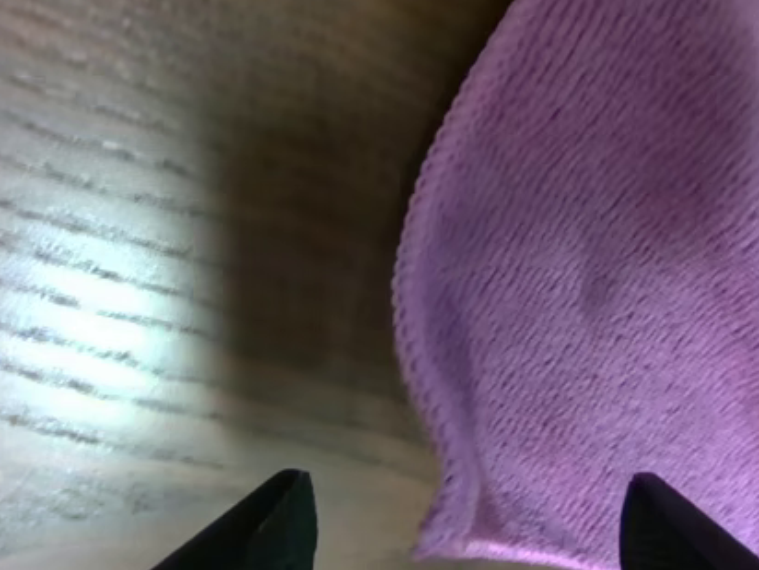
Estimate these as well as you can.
(1) Distance from the jaw tips to the purple cloth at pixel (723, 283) along the approach axis? Reply in plain English.
Solution: Along the gripper's pointing direction, the purple cloth lies ahead of the fingertips by 4.8 centimeters.
(2) what's the side-to-side gap from the fingers to the purple cloth
Reply in plain English.
Solution: The TCP must translate sideways to align with the purple cloth, by 5.8 centimeters right.
(3) From the camera's perspective on the wrist, up or down to point at the purple cloth? Reply in plain English.
Solution: Going by the hand-eye camera, the hand must shift toward the purple cloth up.
